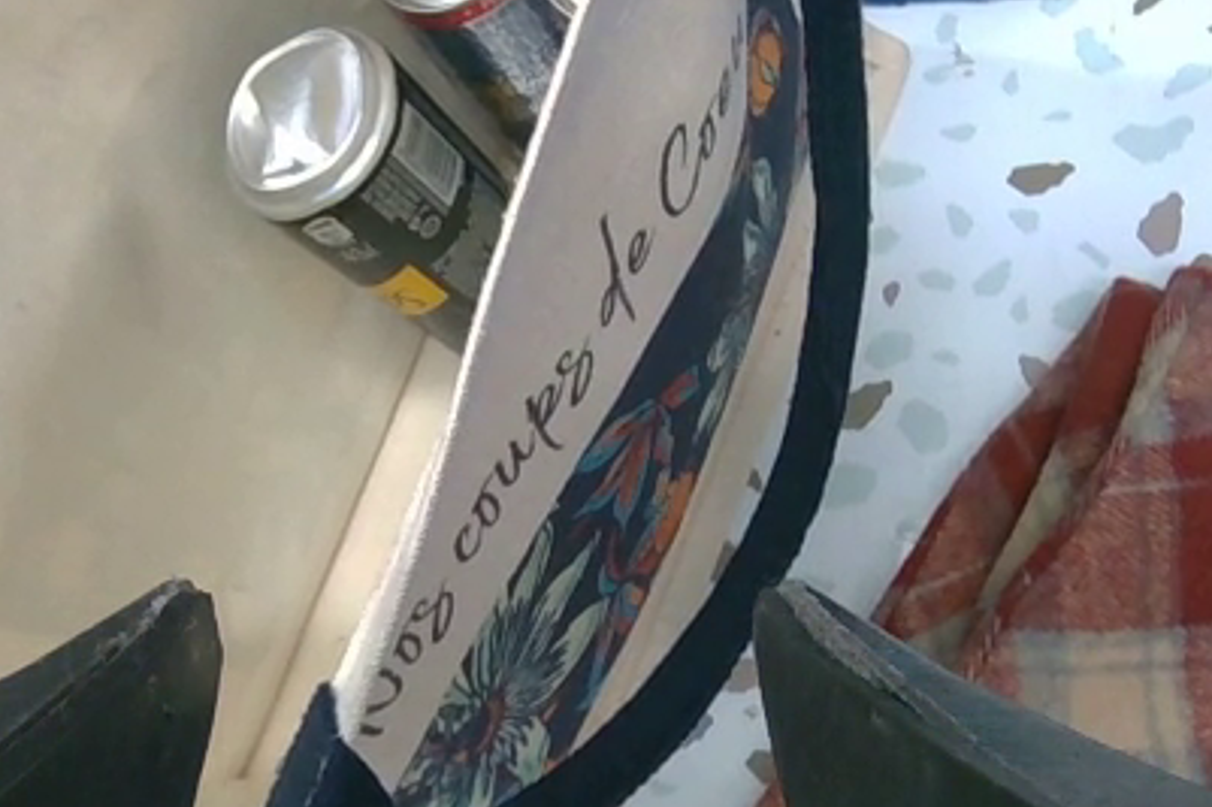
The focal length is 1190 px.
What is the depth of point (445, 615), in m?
0.18
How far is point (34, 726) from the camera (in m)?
0.09
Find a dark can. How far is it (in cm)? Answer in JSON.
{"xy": [343, 152], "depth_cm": 30.6}
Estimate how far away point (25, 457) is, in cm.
31.7
